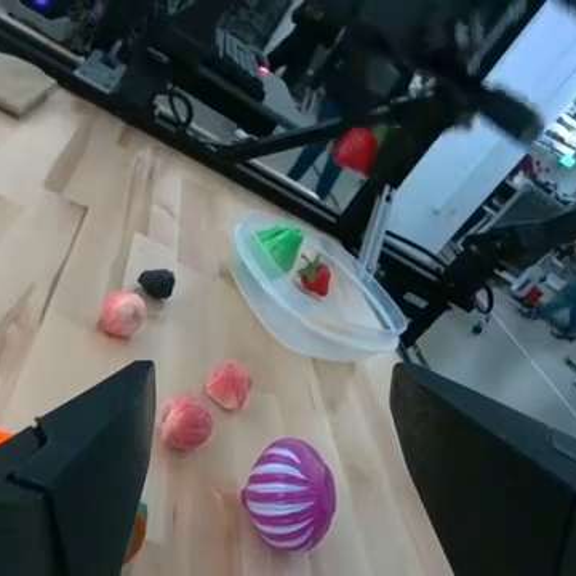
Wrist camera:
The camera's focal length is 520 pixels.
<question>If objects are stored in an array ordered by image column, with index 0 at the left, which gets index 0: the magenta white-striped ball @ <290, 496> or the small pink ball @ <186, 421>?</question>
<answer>the small pink ball</answer>
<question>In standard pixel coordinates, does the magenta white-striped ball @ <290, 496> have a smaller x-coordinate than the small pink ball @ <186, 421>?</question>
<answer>no</answer>
